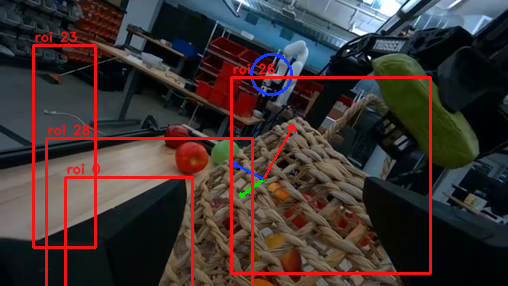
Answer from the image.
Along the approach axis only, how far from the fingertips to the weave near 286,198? For the fingertips to be even with the weave near 286,198, the arm must advance 2.1 in.
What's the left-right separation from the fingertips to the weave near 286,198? The left/right gap between the gripper fingers and the weave near 286,198 measures 0.4 in to the right.
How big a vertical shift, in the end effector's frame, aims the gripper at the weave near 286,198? Aligning the fingers with the weave near 286,198, as seen in the wrist camera, takes a vertical move of 1.4 in down.
